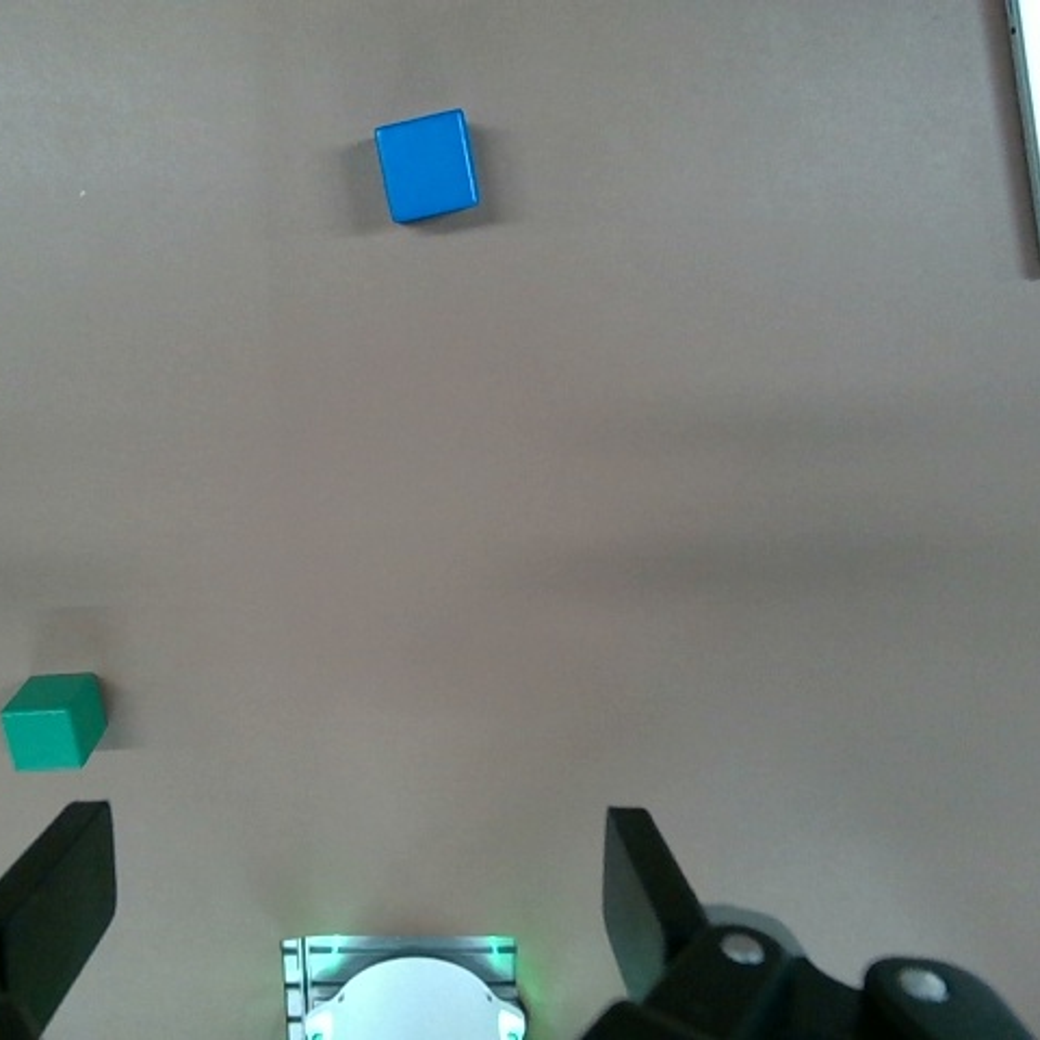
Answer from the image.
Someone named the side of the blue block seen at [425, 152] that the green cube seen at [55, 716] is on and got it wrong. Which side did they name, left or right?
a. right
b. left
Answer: a
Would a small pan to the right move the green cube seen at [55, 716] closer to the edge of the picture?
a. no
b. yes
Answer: b
